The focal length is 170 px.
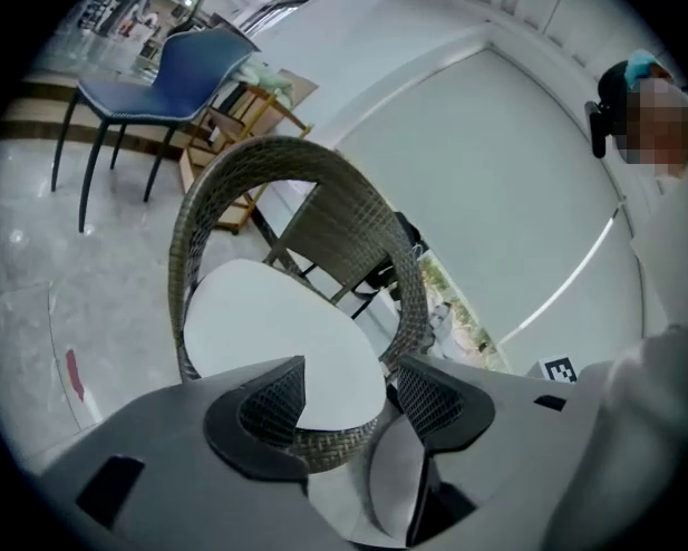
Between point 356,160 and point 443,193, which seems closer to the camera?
point 443,193

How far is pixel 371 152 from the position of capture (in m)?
0.92

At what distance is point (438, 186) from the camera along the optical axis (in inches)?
32.49

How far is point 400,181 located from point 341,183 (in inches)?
28.37

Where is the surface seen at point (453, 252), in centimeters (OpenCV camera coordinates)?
(62.5, -13.1, 85.6)

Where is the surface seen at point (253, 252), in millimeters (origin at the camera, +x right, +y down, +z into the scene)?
(-506, -127, 878)

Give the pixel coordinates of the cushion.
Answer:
(267, 326)

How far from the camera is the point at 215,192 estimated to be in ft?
0.51

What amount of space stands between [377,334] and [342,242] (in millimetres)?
621

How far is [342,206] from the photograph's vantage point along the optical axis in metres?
0.40

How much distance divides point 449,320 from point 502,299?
0.44 metres

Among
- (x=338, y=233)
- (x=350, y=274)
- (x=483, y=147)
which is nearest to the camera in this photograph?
(x=338, y=233)

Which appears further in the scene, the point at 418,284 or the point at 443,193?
the point at 443,193

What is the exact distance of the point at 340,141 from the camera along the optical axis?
3.150ft

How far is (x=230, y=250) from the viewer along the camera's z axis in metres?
0.76

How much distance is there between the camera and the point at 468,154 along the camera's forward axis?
2.375 ft

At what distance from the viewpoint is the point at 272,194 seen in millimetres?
953

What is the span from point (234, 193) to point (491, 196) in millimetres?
1179
